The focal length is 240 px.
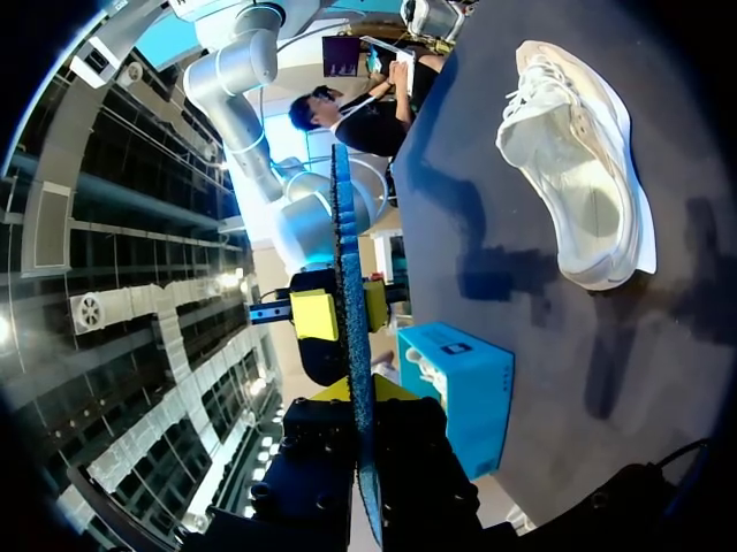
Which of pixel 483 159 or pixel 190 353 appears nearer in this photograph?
pixel 483 159

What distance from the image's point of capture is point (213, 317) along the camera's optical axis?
4985mm

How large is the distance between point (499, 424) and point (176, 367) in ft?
16.828

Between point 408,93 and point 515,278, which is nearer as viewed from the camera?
point 515,278

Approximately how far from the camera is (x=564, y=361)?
9.42 inches

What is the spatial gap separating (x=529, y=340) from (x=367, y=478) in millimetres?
365

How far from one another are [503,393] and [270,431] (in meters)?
7.197

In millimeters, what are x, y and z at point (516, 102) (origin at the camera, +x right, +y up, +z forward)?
(144, 172, 152)

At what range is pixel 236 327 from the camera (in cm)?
589.7

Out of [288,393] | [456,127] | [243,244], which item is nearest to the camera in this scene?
[456,127]

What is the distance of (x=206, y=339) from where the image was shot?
15.033 feet

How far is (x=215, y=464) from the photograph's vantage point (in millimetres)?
3500

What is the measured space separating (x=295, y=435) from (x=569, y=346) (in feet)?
1.120

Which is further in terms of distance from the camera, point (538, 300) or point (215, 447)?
point (215, 447)

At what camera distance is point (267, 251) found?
2.206 metres

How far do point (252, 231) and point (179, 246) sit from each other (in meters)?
3.544

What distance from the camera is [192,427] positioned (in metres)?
3.314

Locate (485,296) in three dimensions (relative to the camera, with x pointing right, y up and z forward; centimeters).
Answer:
(24.2, -2.9, 45.3)

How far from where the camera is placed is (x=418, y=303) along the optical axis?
91.0 centimetres

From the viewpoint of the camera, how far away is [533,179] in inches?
6.61

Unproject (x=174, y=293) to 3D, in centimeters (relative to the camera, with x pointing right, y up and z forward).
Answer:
(-379.2, -24.1, 371.9)

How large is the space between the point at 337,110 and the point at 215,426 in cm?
610.4

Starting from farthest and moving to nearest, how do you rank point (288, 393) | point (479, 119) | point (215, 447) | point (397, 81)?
point (215, 447) → point (288, 393) → point (397, 81) → point (479, 119)
